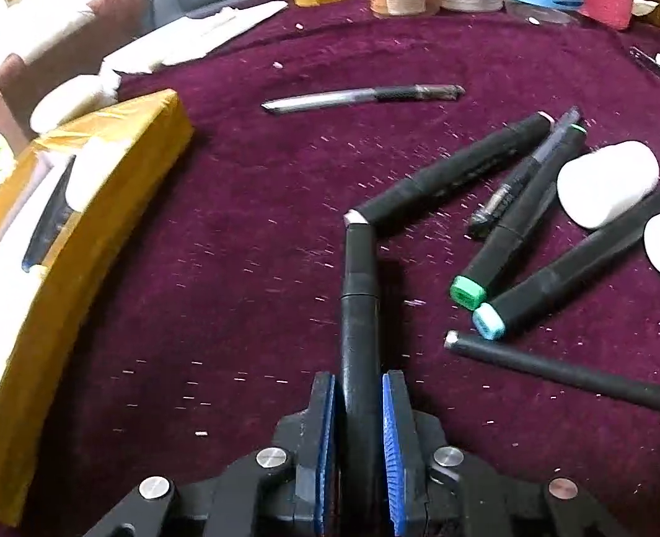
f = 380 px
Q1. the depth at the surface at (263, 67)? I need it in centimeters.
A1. 33.6 cm or so.

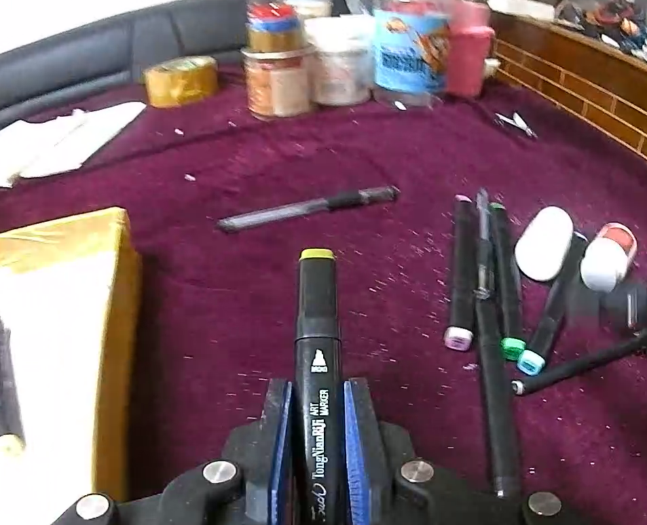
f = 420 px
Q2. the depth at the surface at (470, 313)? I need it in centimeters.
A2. 22.4 cm or so.

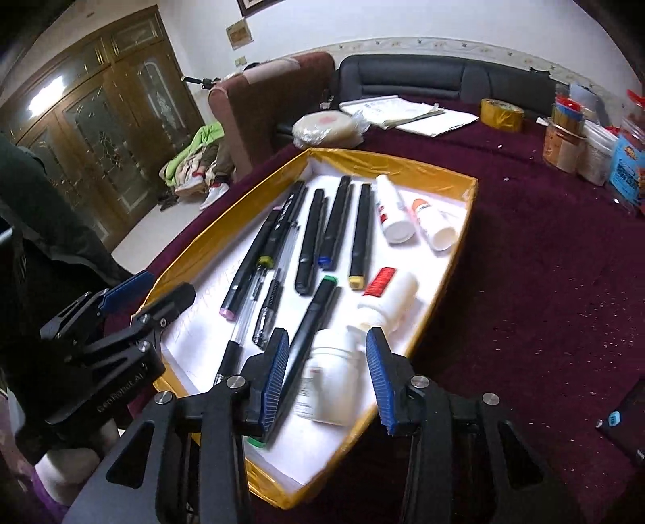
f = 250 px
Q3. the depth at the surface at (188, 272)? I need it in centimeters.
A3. 23.8 cm or so.

